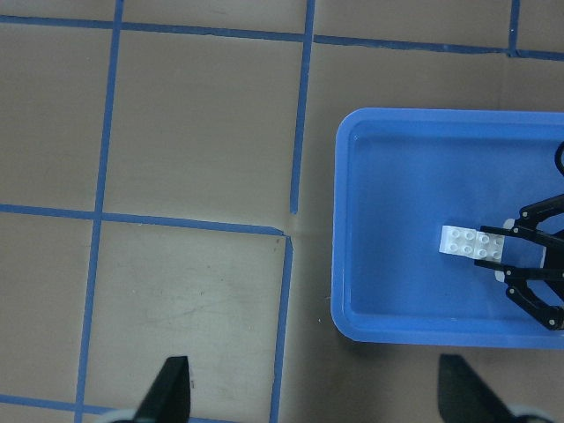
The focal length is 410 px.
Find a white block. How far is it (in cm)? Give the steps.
Location: (472, 244)
Endpoints: (440, 238), (502, 248)
Span in the image = √((502 − 440)² + (248 − 238)²) = 63 px
Actual span ≈ 6.8 cm
Depth = focal length × actual span / span in the image = 410 × 6.8 / 63 = 44.3 cm
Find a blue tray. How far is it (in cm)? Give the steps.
Location: (418, 171)
Endpoints: (447, 343), (452, 110)
Span in the image = √((452 − 447)² + (343 − 110)²) = 233 px
Actual span ≈ 26.3 cm
Depth = focal length × actual span / span in the image = 410 × 26.3 / 233 = 46.3 cm
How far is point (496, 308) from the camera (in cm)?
48.5
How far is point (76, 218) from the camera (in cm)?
51.1
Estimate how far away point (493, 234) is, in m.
0.467
